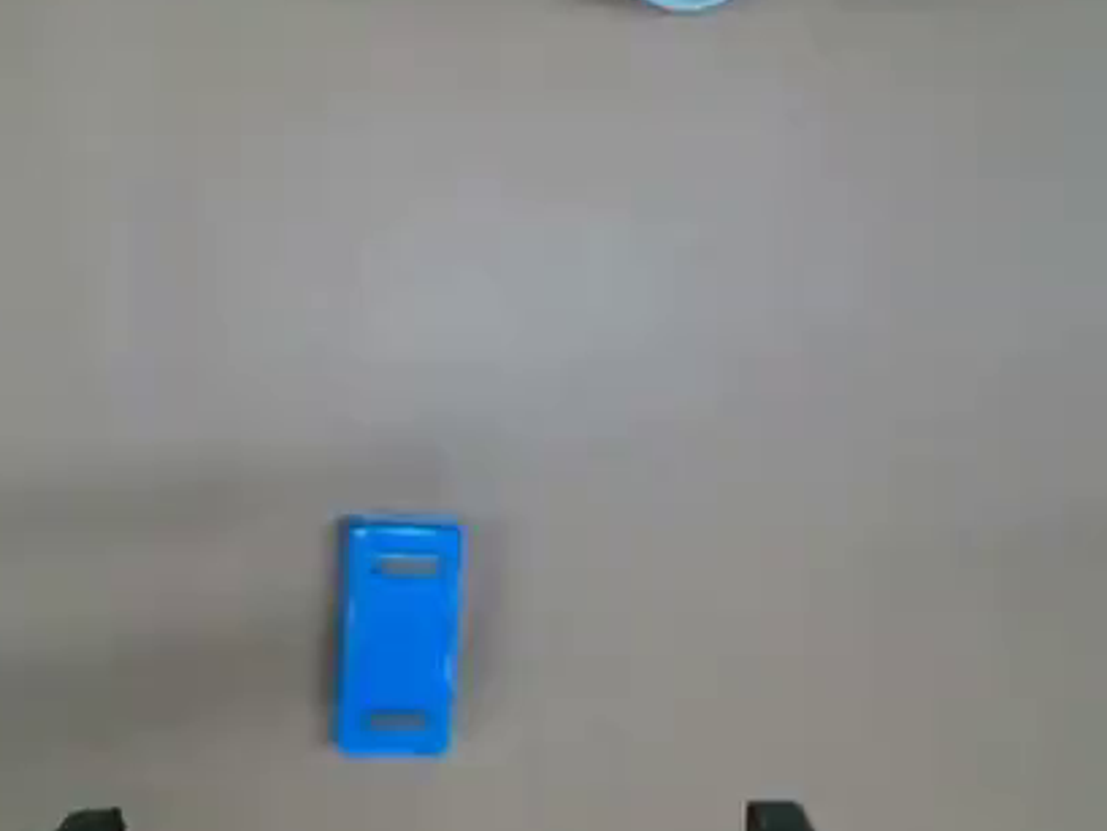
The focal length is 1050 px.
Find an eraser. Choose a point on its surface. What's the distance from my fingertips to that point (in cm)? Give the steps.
Where the fingertips would meet: pixel (446, 810), depth ≈ 15.6 cm
Eraser: pixel (399, 632), depth ≈ 47.4 cm
Ahead = object depth - fingertip depth = 47.4 - 15.6 = 31.8 cm
Right of the fingertips ≈ -3.9 cm
Down from the fingertips ≈ 3.1 cm
Total distance = √(ahead² + right² + down²) = √(31.8² + (-3.9)² + 3.1²) = 32.2 cm
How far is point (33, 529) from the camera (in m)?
0.483
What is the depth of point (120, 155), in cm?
47.8
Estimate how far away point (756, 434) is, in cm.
52.9
